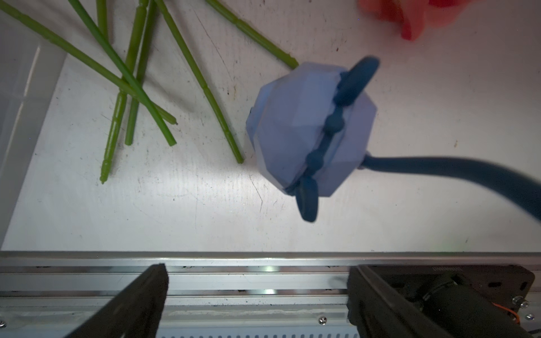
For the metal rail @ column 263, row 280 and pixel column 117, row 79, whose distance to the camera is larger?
The metal rail @ column 263, row 280
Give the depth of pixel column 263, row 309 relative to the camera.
Roughly 0.220 metres
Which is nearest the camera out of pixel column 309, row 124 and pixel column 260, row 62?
Pixel column 309, row 124
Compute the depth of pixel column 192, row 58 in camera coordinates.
Roughly 0.141 metres
